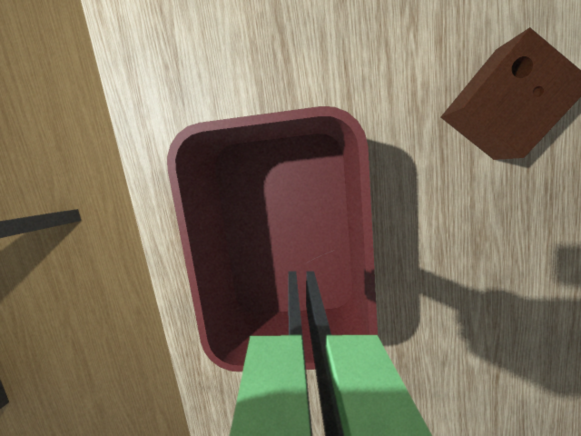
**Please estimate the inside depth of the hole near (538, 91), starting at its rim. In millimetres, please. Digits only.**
3

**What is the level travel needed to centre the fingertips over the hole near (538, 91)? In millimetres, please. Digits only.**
214

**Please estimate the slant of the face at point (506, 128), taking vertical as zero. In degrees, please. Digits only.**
90

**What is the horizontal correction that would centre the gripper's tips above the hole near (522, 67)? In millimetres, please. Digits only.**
213

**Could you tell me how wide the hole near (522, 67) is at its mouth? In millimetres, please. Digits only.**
15

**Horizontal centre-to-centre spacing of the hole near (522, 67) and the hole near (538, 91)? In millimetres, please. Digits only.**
23

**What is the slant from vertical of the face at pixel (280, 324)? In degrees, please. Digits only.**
0

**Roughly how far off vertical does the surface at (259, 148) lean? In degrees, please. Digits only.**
90

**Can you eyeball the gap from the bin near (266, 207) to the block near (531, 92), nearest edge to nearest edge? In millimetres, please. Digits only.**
88

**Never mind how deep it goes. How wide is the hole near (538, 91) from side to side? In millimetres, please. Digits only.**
8

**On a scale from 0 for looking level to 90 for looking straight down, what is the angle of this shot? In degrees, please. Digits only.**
79

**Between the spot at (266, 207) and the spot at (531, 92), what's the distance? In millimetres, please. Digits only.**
236

